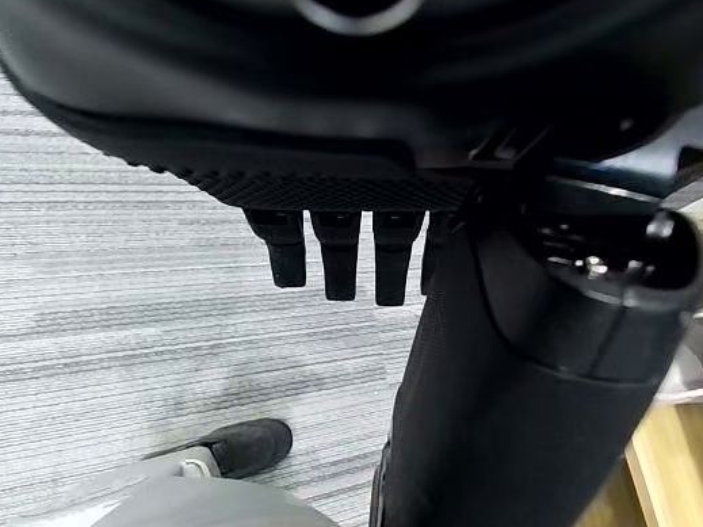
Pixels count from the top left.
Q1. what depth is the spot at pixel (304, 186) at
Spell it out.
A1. seven centimetres

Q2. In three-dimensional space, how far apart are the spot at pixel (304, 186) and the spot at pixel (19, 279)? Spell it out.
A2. fifty-four centimetres

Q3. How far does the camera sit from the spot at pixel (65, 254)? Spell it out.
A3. fifty centimetres

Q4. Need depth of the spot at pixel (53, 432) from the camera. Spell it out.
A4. forty-five centimetres

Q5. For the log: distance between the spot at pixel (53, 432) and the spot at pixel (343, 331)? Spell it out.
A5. thirty-four centimetres

